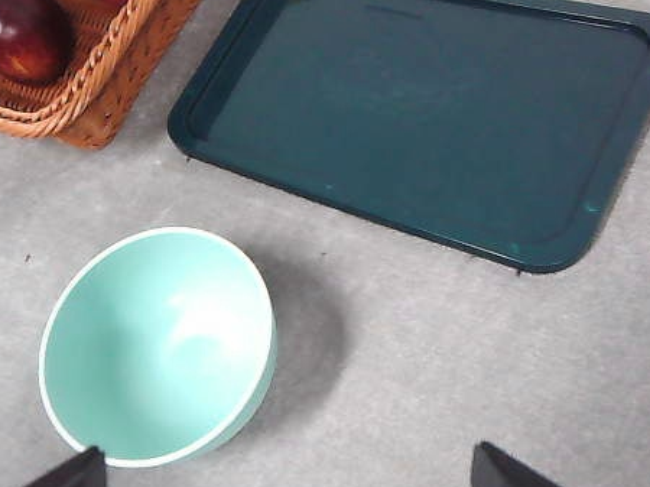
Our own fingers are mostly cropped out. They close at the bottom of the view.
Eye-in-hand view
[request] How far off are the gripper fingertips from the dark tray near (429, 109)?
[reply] Estimated at 30.2 centimetres.
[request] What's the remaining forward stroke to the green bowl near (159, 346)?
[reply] Still 23.3 centimetres.
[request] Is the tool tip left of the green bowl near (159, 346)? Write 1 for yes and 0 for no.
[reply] 0
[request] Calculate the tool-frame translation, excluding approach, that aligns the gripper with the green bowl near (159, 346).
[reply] It's 7.4 centimetres left and 8.2 centimetres down in the gripper's frame.
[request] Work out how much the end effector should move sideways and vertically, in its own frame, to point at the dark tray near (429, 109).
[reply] To line the gripper up with the dark tray near (429, 109) in its own frame, it should move 8.1 centimetres right and 4.3 centimetres up.
